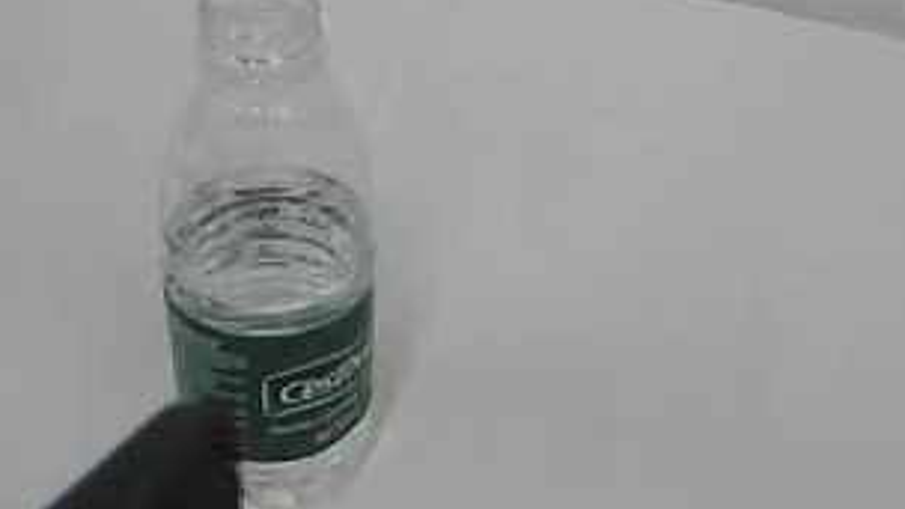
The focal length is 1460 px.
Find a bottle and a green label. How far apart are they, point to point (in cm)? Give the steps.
Bottle: at (266, 165), depth ≈ 38.4 cm
Green label: at (299, 388), depth ≈ 41.6 cm
Offset in the image plane ≈ 6.4 cm
Depth offset = 41.6 − 38.4 = 3.2 cm
Distance = √(offset in the image plane² + depth offset²) = √(6.4² + 3.2²) = 7.2 cm
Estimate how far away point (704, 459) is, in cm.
48.5
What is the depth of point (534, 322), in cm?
52.4
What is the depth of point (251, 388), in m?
0.412
